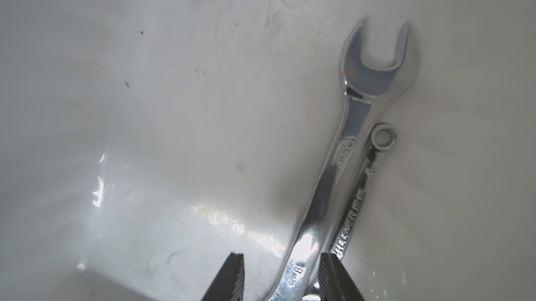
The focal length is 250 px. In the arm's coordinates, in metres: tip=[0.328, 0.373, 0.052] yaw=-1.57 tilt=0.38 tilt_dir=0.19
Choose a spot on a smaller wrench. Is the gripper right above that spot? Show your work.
Smaller wrench: pixel (382, 136)
Spot straight below the gripper: (290, 217)
Offset right in the picture: about 0.045 m
Offset up in the picture: about 0.040 m
Picture right, in the arm's axes = (cos(yaw), sin(yaw)) = (cos(-1.57), sin(-1.57)) = (0.001, -1.000)
Picture up, in the arm's axes = (-sin(yaw), cos(yaw)) = (1.000, 0.001)
Move = offset right * picture right + offset up * picture up = 0.045 * (0.001, -1.000) + 0.040 * (1.000, 0.001) = (0.040, -0.045) m
Goal = tip + move = (0.328, 0.373) + (0.040, -0.045) = (0.368, 0.328) m
Distance to move = sqrt(0.040^2 + (-0.045)^2) = 0.060 m
Lined up (within 0.02 m)? 0.060 >= 0.02, so no
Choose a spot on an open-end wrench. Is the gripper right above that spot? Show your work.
Open-end wrench: pixel (373, 87)
Spot straight below the gripper: (290, 217)
Offset right in the picture: about 0.038 m
Offset up in the picture: about 0.063 m
Picture right, in the arm's axes = (cos(yaw), sin(yaw)) = (cos(-1.57), sin(-1.57)) = (0.001, -1.000)
Picture up, in the arm's axes = (-sin(yaw), cos(yaw)) = (1.000, 0.001)
Move = offset right * picture right + offset up * picture up = 0.038 * (0.001, -1.000) + 0.063 * (1.000, 0.001) = (0.063, -0.038) m
Goal = tip + move = (0.328, 0.373) + (0.063, -0.038) = (0.391, 0.335) m
Distance to move = sqrt(0.063^2 + (-0.038)^2) = 0.074 m
Lined up (within 0.02 m)? 0.074 >= 0.02, so no
